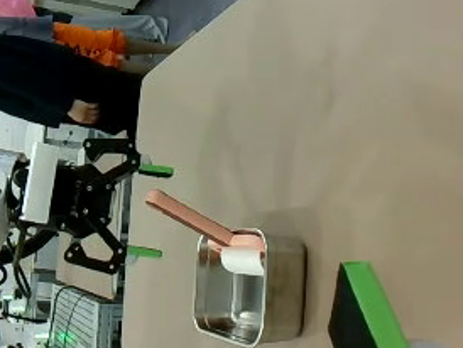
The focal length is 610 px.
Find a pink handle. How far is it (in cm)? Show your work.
Position in the image: (168, 205)
Opposite edges: (149, 194), (231, 241)
Apparent size = √((231 − 149)² + (241 − 194)²) = 95 px
True size ≈ 10.4 cm
Depth = focal length × true size ÷ apparent size = 610 × 10.4 ÷ 95 = 66.8 cm
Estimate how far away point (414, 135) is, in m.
0.508
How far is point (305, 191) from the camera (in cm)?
66.2
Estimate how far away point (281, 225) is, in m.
0.697
